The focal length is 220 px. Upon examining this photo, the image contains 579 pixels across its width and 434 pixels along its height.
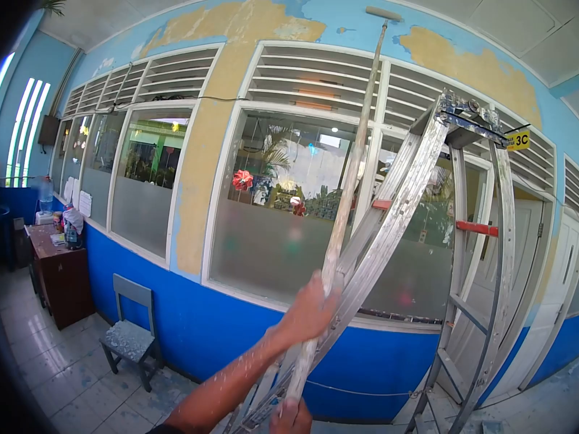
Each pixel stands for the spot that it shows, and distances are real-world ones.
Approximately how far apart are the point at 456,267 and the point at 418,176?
0.528 m

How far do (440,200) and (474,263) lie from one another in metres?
2.387

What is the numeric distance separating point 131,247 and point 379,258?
182.1 cm

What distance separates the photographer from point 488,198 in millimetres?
898

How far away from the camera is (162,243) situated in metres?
1.338

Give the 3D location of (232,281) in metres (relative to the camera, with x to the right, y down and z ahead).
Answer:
(-0.338, 0.376, 1.239)

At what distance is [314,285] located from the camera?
348 mm

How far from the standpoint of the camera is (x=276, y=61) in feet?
3.898

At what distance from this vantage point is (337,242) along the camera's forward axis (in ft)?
1.255

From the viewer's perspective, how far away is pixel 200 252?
124.3 centimetres

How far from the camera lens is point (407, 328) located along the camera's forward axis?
1024 mm

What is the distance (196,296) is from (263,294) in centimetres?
45.1

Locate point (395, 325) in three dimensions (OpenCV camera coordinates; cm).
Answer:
(57.4, 62.1, 104.0)

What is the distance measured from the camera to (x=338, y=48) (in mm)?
1019

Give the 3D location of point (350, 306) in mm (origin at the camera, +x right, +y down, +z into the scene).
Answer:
(131, 197, 448)

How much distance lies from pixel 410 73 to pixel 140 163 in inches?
199.25

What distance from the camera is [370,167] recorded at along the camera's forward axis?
103.4 cm
